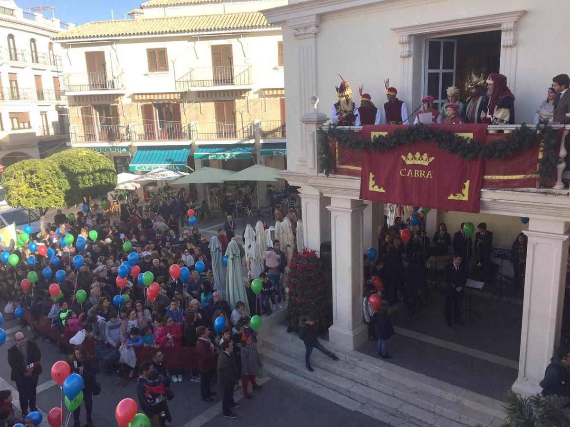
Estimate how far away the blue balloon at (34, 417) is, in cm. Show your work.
Edges: (27, 413), (41, 422)
Actual size ≈ 24.1 cm
Size in the image = sqrt((41 - 27)^2 + (422 - 413)^2) = 17 px
Focal length ≈ 460 px
Distance from the camera = focal length * actual size / size in the image = 460 * 24.1 / 17 = 652.1 cm
